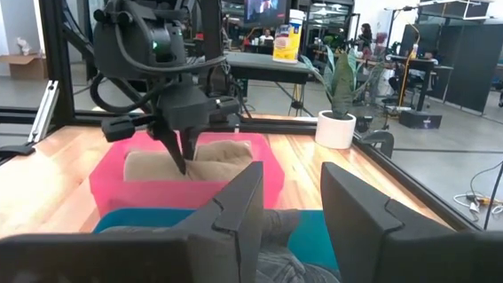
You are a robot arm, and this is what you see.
Estimate the distance between the fingertips and the pink bin at <117, 194>. Roughly is fine.
Answer: Roughly 13 in
